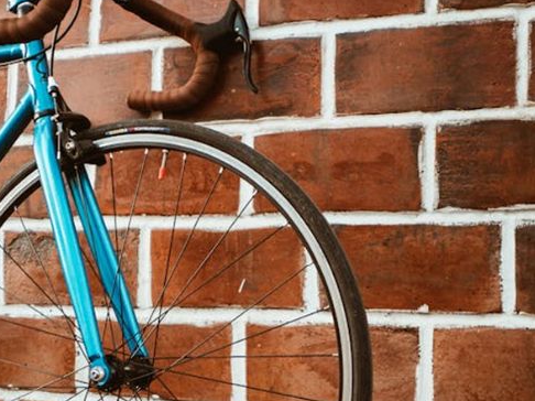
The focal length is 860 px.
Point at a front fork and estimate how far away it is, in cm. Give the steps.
Pixel: (75, 252)
Edge pixels: (45, 115), (111, 377)
Size in the image = sqrt((111 - 45)^2 + (377 - 115)^2) = 270 px
True size ≈ 36.9 cm
Depth = focal length * true size / size in the image = 860 * 36.9 / 270 = 117.5 cm
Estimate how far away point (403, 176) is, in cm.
127.6
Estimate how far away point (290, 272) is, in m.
1.324
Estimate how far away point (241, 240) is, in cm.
135.2
